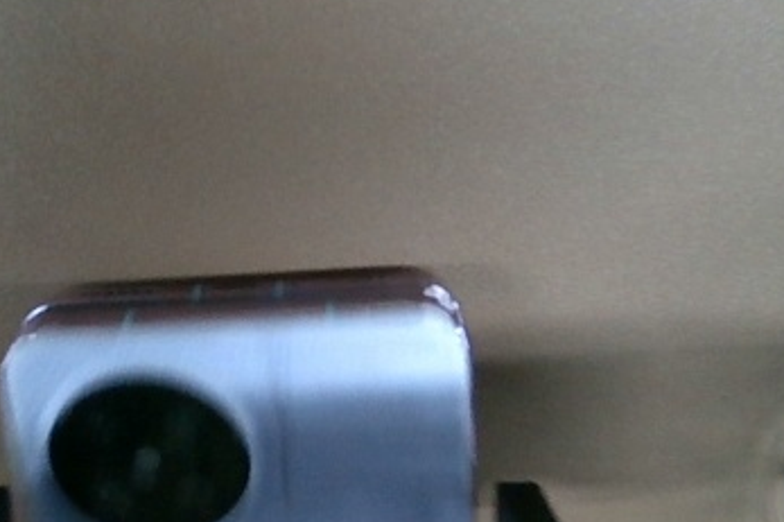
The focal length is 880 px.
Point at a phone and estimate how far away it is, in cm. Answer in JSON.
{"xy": [240, 448], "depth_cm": 13.9}
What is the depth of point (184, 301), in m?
0.15
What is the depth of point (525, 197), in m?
0.15
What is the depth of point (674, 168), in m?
0.14
